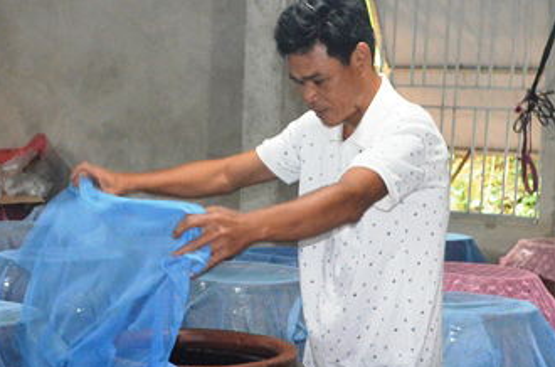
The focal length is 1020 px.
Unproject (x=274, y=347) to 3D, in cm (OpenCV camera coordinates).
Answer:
(-1, 42, 263)

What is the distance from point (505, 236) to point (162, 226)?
248 inches

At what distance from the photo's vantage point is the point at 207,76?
930 cm

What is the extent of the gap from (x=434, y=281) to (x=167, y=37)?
727 centimetres

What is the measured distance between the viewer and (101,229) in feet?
7.89

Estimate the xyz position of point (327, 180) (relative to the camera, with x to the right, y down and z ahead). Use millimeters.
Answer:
(127, -5, 2672)

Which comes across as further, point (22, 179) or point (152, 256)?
point (22, 179)

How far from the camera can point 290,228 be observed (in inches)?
87.1

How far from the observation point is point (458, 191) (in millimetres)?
10261

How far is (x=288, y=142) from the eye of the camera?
2.84m

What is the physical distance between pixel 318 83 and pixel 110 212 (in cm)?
59

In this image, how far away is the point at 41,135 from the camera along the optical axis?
9.76m

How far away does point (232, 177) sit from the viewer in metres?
2.98

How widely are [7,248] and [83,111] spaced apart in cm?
467

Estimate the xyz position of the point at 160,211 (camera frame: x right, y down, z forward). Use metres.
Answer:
(-0.27, 0.06, 2.31)

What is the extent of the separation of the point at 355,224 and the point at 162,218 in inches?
19.3

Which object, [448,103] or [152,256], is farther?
[448,103]

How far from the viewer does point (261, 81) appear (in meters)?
7.41

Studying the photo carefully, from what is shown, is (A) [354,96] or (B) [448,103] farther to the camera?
(B) [448,103]

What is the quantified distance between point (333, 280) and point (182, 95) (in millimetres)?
6976

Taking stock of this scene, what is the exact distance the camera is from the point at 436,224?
8.30 ft
